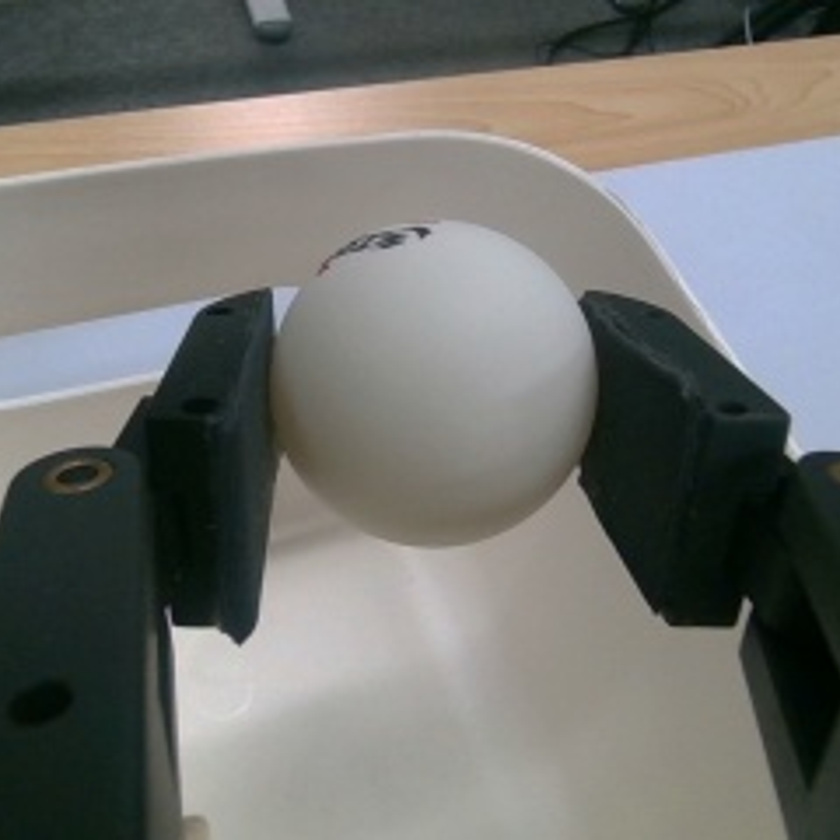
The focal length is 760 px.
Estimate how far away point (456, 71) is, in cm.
147.7
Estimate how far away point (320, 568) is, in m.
0.244
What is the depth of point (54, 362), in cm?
27.0
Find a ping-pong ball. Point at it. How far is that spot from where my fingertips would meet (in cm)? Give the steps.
Where the fingertips would meet: at (410, 387), depth: about 10.8 cm
Ping-pong ball: at (432, 369), depth: about 9.4 cm
Forward = object depth - fingertip depth = 9.4 - 10.8 = -1.4 cm
Right of the fingertips: about 0.2 cm
Down from the fingertips: about -0.2 cm
Total distance = sqrt(forward^2 + right^2 + down^2) = sqrt((-1.4)^2 + 0.2^2 + (-0.2)^2) = 1.4 cm
